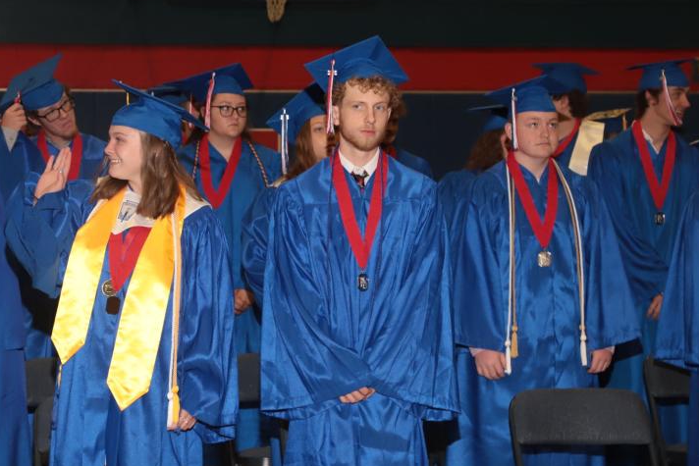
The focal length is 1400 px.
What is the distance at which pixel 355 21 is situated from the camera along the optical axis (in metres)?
12.5

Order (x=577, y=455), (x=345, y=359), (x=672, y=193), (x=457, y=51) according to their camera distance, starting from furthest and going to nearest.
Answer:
(x=457, y=51) > (x=672, y=193) > (x=577, y=455) > (x=345, y=359)

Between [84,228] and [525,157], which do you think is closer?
[84,228]

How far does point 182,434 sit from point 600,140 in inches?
190

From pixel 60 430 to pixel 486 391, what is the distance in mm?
1956

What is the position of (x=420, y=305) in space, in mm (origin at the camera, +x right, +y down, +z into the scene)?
(240, 246, 4778)

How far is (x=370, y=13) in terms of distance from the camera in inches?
496

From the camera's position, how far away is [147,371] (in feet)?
14.9

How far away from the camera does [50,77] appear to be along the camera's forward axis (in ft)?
22.1

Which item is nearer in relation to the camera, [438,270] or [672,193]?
[438,270]

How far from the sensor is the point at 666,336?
6.16 m

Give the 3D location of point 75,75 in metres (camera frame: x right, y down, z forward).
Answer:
(-2.47, -1.43, 12.50)

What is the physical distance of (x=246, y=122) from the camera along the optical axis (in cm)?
764

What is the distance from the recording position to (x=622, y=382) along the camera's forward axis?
24.6 ft

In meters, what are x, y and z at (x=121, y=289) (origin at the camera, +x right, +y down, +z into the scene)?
(-0.76, 0.19, 4.65)

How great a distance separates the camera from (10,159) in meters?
7.46

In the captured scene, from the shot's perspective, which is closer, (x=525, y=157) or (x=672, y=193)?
(x=525, y=157)

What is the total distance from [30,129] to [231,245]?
4.35 feet

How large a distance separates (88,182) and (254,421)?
94.9 inches

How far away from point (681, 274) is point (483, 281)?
3.26 ft

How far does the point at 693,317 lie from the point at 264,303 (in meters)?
2.14

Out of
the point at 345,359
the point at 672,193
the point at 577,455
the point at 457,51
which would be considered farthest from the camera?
the point at 457,51

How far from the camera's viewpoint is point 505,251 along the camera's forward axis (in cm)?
581
